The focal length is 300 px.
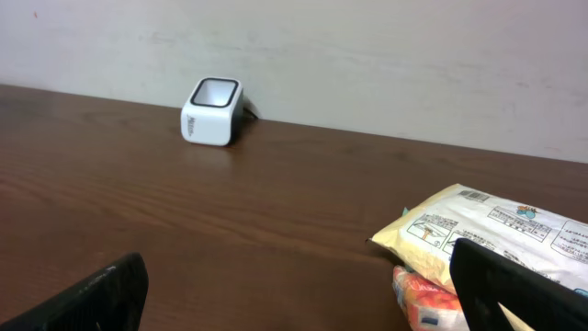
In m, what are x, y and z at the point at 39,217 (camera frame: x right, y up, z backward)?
(-0.289, -0.061, -0.339)

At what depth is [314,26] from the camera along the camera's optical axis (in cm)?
52.9

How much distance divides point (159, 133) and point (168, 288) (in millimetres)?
338

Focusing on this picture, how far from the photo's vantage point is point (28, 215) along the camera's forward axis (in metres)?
0.341

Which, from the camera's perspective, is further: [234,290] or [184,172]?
[184,172]

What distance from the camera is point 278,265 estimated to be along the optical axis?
305mm

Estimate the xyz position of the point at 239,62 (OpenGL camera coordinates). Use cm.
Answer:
(-10.2, 20.1, -58.5)

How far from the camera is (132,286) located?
3.20 inches

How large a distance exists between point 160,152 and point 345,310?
1.217ft

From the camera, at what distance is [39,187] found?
385mm

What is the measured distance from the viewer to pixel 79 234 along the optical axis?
321mm

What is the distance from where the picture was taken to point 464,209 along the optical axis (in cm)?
27.2

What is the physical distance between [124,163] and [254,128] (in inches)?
9.29

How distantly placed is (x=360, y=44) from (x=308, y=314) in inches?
17.78

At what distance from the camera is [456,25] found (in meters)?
0.492

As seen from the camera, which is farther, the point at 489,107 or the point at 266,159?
the point at 489,107

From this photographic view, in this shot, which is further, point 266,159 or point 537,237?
point 266,159
